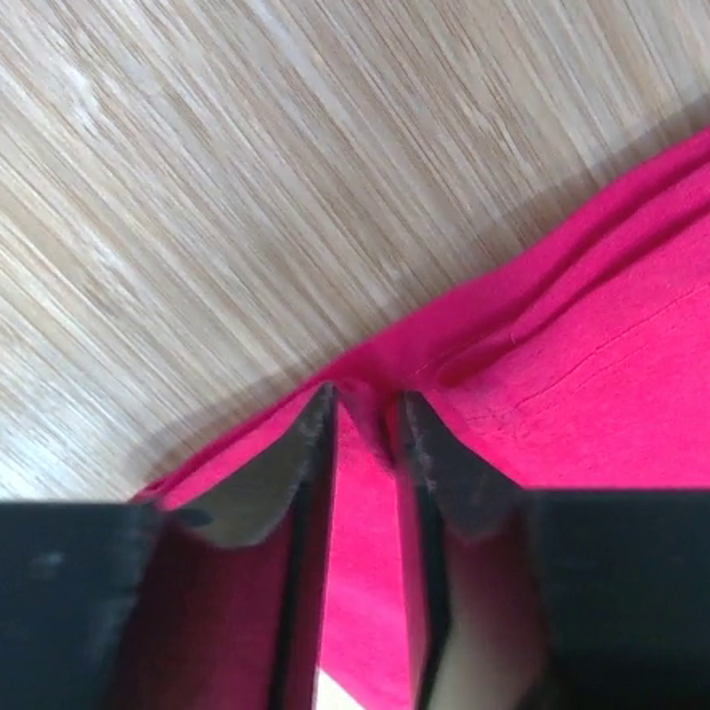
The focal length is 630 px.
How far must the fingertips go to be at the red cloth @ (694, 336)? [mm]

~80 mm

